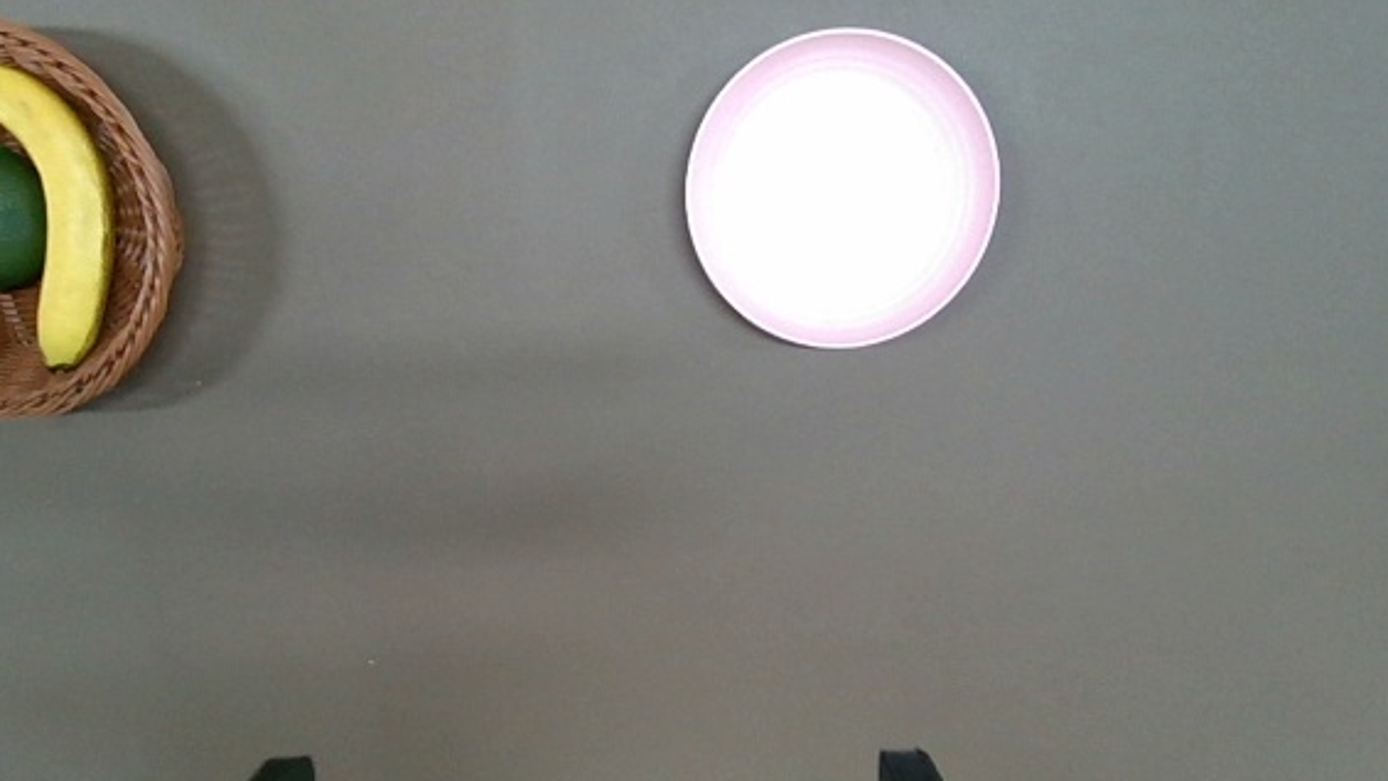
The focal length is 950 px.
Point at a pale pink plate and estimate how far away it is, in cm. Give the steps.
Location: (843, 190)
Edge pixels: (841, 28), (841, 347)
Size in the image = 347 - 28 = 319 px
Real size ≈ 19.9 cm
Distance = focal length · real size / size in the image = 950 · 19.9 / 319 = 59.3 cm
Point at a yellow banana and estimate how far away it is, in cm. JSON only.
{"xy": [52, 185], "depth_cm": 56.9}
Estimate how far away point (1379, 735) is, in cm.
69.0
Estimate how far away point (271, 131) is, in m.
0.625
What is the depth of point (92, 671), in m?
0.723
